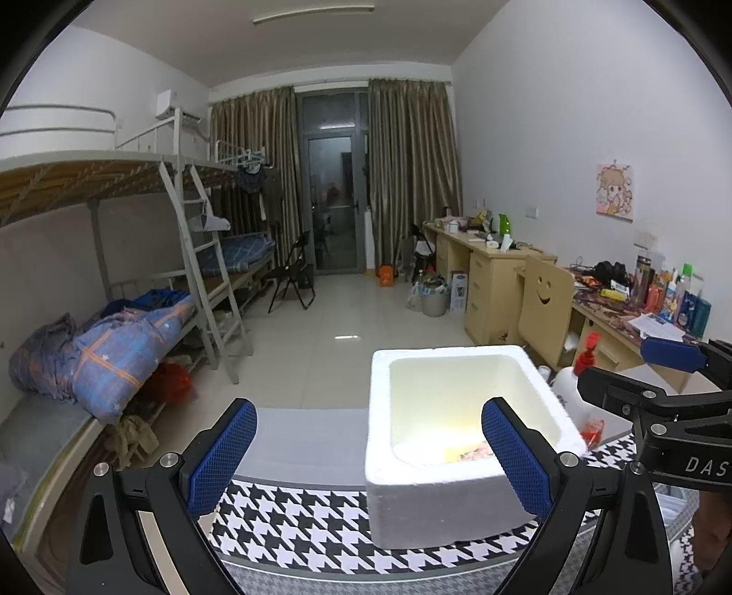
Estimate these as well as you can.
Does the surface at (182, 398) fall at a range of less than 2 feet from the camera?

nope

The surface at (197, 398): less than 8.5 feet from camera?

yep

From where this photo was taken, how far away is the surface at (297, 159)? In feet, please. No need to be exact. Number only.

10

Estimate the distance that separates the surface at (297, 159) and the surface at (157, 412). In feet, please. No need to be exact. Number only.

10

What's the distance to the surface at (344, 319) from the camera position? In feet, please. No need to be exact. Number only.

8

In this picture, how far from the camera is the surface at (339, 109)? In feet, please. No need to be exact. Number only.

10

